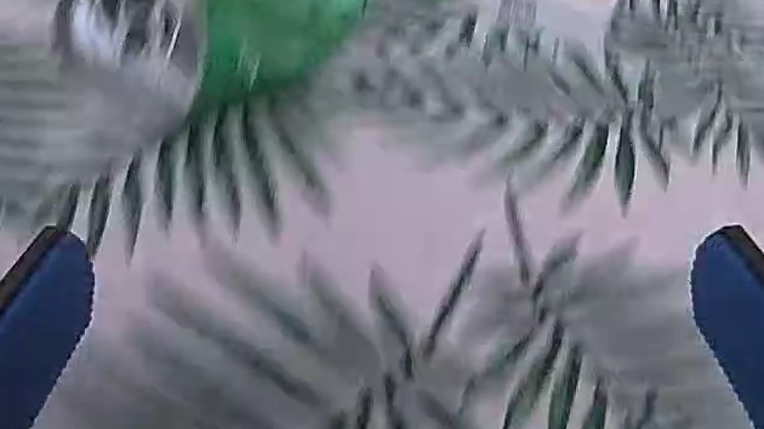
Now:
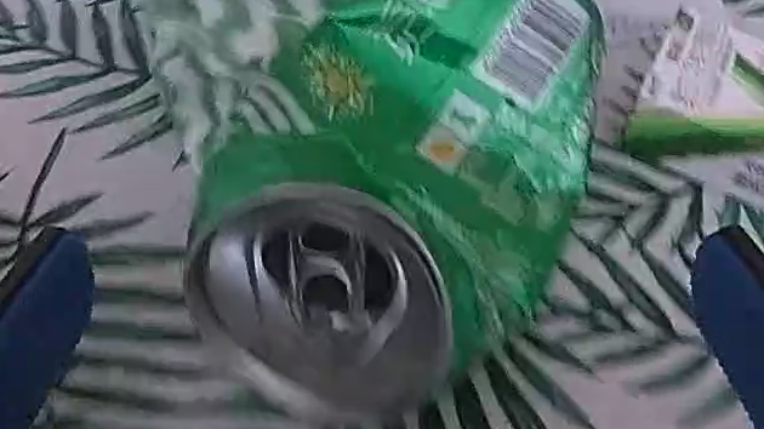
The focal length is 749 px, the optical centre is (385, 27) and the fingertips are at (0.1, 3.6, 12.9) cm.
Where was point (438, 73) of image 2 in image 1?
out of view
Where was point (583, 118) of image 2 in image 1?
out of view
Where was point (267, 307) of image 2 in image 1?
[101, 53]
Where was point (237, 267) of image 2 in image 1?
[83, 28]
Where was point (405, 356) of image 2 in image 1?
[178, 73]
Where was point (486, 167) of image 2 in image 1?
out of view
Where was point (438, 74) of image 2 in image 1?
out of view
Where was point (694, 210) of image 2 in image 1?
[467, 30]
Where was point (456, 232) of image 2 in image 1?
[253, 28]
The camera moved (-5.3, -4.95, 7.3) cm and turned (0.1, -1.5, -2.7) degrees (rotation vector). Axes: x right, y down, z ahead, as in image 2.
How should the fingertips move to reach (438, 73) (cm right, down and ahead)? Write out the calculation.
In image 1: out of view, so can't triangulate
Depth by eye: about 19.7 cm
Right of the camera = (x - centre x) * depth / focal length = (438 - 385) * 19.7 / 749 = 1.4 cm
Down from the camera = (y - centre y) * depth / focal length = (73 - 27) * 19.7 / 749 = 1.2 cm
From the fingertips = (right, down, depth) - fingertips = (1.4, 1.2, 19.7) - (0.1, 3.6, 12.9) = (1.3, -2.4, 6.8) cm
Between the fingers? no
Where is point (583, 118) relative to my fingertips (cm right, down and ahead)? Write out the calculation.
In image 1: out of view, so can't triangulate
Depth by eye: about 19.6 cm
Right of the camera = (x - centre x) * depth / focal length = (583 - 385) * 19.6 / 749 = 5.2 cm
Down from the camera = (y - centre y) * depth / focal length = (118 - 27) * 19.6 / 749 = 2.4 cm
From the fingertips = (right, down, depth) - fingertips = (5.2, 2.4, 19.6) - (0.1, 3.6, 12.9) = (5.1, -1.2, 6.7) cm
Between the fingers? no
